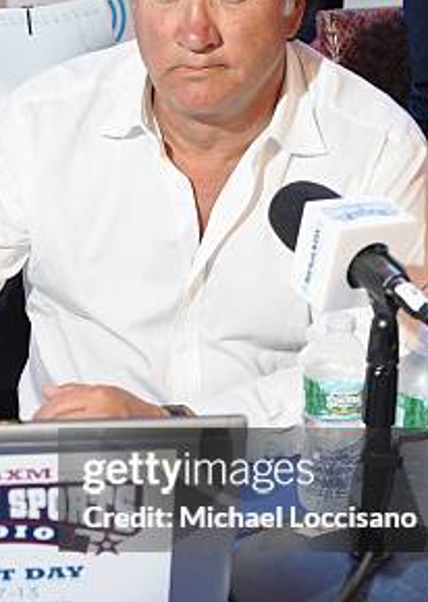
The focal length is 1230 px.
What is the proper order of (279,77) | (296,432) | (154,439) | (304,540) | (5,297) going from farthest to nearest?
(5,297) > (279,77) > (296,432) > (304,540) > (154,439)

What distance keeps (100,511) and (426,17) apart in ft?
9.05

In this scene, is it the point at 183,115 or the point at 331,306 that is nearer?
the point at 331,306

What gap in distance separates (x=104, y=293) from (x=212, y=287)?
157mm

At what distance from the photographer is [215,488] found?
0.93m

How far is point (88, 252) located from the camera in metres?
1.74

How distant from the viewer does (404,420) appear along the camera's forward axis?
1.34 m

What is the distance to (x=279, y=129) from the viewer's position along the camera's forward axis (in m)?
1.72

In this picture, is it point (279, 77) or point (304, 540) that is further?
point (279, 77)

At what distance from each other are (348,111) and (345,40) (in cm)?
188

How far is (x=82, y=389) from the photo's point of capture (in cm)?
121

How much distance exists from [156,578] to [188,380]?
769mm

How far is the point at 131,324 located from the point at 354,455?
0.55 metres

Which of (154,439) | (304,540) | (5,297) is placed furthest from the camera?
(5,297)

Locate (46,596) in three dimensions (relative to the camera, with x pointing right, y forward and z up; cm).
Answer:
(-14, 99, -24)

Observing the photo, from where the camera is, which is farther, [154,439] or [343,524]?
[343,524]

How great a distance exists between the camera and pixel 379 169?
1.72 metres

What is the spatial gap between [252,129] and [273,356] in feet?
1.05

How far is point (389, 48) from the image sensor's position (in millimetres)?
3671

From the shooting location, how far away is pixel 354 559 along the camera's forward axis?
3.68 ft

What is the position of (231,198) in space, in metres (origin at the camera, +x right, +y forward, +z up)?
(0.02, 1.68, 0.14)

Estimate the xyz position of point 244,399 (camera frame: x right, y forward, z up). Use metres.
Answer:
(0.04, 1.53, -0.12)

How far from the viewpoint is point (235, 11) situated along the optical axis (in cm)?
158
